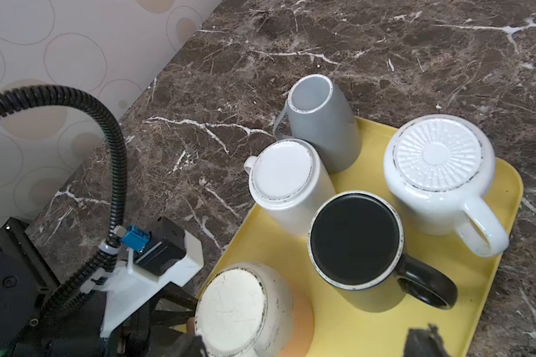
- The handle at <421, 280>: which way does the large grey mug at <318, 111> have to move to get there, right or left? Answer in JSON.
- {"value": "right"}
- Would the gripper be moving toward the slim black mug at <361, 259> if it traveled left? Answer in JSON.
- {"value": false}
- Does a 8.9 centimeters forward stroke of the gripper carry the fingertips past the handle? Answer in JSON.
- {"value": false}
